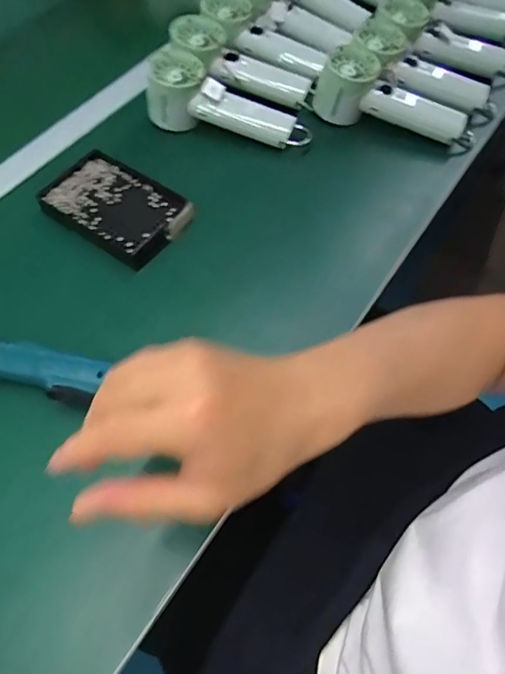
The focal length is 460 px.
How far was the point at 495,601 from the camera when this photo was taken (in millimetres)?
296

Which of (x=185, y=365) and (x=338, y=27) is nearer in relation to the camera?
(x=185, y=365)

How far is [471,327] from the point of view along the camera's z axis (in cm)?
36.8

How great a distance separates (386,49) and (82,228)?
41.4 centimetres

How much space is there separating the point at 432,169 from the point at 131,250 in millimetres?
354

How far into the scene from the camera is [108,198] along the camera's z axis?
18.93 inches

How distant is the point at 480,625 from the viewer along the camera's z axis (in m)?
0.29

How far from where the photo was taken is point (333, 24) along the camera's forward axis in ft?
2.06

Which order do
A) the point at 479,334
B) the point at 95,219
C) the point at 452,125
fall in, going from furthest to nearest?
the point at 452,125 > the point at 95,219 > the point at 479,334

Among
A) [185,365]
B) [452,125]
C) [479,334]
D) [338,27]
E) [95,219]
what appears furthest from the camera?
[338,27]

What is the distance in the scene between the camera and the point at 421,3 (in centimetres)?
56.4

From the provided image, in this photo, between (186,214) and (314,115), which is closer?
(186,214)

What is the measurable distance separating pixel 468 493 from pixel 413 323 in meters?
0.15

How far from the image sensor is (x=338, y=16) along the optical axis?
24.66 inches

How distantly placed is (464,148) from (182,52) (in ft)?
1.14

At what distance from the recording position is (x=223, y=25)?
22.36 inches

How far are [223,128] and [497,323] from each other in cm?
37.1

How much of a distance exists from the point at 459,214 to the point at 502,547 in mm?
773

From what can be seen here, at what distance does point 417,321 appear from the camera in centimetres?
36.8

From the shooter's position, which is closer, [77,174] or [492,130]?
[77,174]

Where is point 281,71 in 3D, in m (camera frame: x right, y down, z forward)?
(0.036, -0.325, 0.562)

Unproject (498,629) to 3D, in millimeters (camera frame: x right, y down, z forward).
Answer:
(153, 181, 284)

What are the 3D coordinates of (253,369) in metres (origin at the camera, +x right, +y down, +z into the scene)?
(0.001, 0.019, 0.261)
